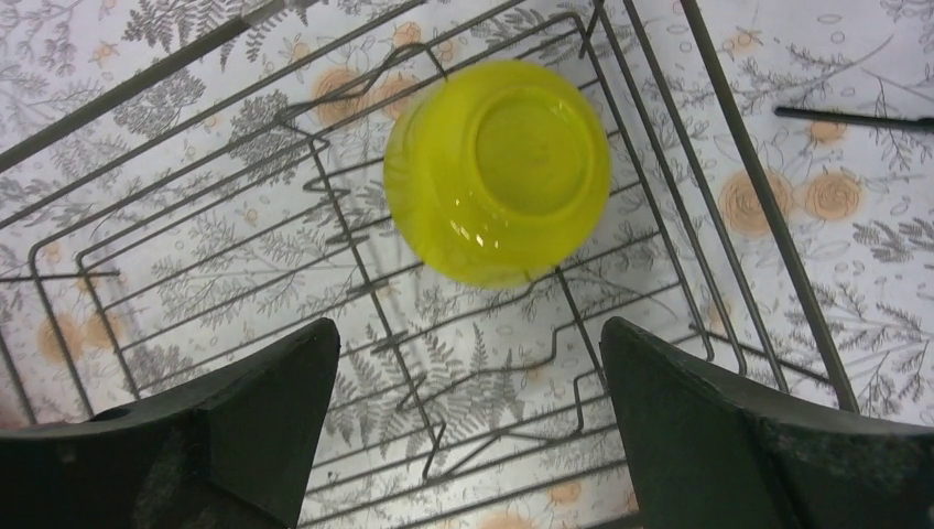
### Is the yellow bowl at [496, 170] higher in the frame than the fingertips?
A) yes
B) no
A)

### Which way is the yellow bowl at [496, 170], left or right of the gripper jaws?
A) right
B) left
A)

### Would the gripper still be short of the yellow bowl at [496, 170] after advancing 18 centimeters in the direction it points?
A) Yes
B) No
B)

